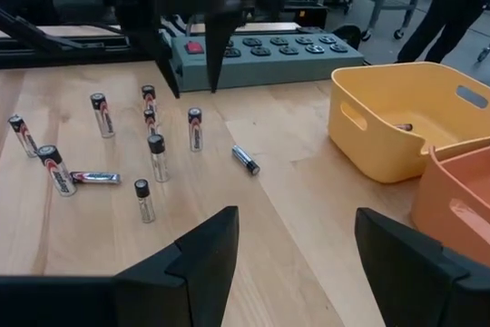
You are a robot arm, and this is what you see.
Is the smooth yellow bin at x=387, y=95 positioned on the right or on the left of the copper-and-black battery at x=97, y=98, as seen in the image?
right
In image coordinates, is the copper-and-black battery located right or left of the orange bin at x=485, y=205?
left
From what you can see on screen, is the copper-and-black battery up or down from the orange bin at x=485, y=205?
up
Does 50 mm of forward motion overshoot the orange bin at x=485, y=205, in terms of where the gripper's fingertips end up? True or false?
false
